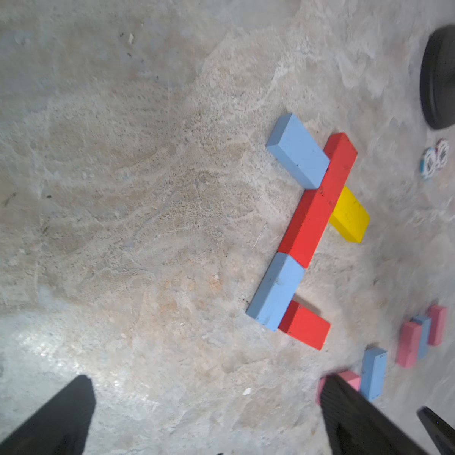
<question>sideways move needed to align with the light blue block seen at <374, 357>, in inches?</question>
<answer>right 8.1</answer>
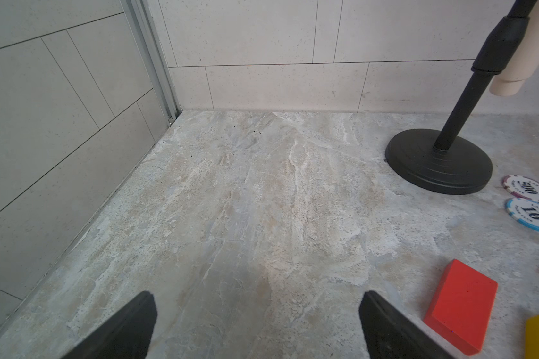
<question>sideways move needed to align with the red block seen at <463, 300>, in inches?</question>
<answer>right 6.0</answer>
